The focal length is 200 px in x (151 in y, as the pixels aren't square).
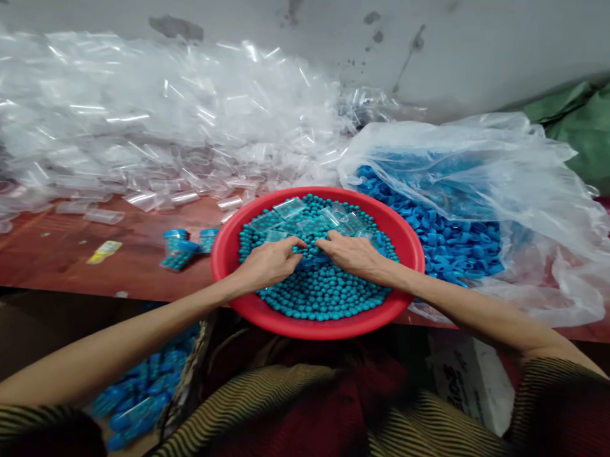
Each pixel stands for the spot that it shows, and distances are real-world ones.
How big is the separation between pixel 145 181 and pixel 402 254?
572 millimetres

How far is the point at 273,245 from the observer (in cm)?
27.1

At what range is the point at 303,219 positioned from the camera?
15.28 inches

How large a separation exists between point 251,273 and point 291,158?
396mm

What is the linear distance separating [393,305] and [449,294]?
0.080 metres

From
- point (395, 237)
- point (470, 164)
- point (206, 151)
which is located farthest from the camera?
point (206, 151)

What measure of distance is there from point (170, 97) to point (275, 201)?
1.303ft

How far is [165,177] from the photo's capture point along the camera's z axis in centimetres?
52.1

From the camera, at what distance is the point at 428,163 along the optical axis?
1.258 feet

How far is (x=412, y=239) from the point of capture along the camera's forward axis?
0.332m

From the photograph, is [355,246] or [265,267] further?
[355,246]

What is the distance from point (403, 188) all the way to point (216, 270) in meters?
0.406

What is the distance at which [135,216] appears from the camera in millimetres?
485

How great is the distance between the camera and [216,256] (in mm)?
308

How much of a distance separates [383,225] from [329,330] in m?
0.257

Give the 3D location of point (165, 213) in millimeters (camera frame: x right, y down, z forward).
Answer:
(-301, -44, 486)

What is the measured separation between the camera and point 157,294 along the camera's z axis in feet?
1.240

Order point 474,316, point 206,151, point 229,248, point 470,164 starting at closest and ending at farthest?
point 474,316, point 229,248, point 470,164, point 206,151

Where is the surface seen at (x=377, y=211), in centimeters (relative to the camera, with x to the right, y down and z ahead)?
(14.5, -4.5, 38.6)

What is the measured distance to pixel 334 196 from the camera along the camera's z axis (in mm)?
398

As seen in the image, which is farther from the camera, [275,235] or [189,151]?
[189,151]

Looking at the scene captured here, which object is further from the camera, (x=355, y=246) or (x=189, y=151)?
(x=189, y=151)

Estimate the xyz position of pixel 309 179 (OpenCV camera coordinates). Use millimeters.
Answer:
(13, -151, 471)
